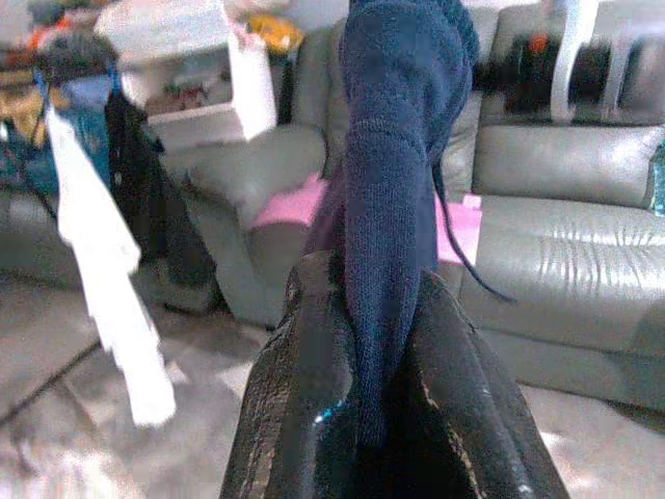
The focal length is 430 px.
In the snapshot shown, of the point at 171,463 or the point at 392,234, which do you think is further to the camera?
the point at 171,463

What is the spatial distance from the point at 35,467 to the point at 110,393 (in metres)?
0.22

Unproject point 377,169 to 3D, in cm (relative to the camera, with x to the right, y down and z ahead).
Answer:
(0.7, -1.3, 7.1)

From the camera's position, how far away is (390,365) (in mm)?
63

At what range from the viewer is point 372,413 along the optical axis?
6.2 centimetres

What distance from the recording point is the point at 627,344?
0.91 meters

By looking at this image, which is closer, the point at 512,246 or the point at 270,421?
the point at 270,421

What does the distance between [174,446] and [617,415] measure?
3.615ft

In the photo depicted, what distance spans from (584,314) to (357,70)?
3.218 feet

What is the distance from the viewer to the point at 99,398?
1153 mm

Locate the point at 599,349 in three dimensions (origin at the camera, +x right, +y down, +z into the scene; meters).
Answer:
(0.601, 0.229, 0.956)

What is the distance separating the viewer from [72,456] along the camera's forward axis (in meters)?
1.01

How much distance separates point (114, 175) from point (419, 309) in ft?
3.38

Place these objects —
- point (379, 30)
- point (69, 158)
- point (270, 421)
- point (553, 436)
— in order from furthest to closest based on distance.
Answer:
point (553, 436)
point (69, 158)
point (379, 30)
point (270, 421)

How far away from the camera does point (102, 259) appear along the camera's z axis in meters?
0.83

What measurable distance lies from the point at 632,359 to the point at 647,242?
28.3cm

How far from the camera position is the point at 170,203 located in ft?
3.04

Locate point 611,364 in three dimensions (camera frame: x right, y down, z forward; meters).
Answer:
(0.642, 0.267, 0.974)

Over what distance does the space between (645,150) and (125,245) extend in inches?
55.86

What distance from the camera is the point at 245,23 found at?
4.917ft

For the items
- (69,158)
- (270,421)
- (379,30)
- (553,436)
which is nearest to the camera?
(270,421)

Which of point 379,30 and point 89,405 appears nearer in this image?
point 379,30

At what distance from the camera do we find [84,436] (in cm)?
105.4
